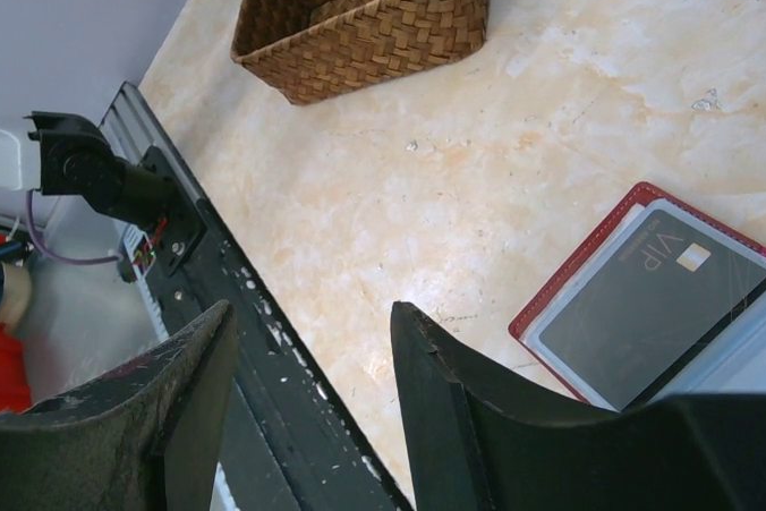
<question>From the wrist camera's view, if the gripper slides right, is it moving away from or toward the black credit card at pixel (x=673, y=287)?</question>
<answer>toward</answer>
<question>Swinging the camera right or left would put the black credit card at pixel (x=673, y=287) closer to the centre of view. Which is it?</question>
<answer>right</answer>
